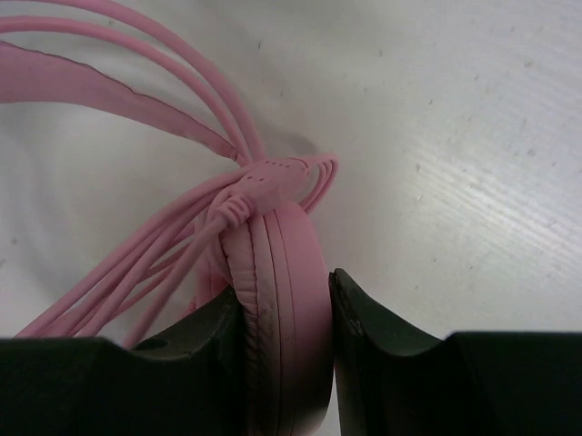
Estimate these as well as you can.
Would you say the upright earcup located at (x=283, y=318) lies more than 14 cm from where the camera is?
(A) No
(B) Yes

A

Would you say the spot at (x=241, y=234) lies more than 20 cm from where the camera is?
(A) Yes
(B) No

B

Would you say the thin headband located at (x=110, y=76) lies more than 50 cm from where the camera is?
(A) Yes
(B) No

B

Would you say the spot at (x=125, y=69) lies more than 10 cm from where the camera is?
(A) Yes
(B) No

A

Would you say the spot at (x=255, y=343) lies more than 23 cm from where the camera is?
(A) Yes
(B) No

B

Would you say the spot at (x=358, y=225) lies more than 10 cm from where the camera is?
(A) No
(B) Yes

B

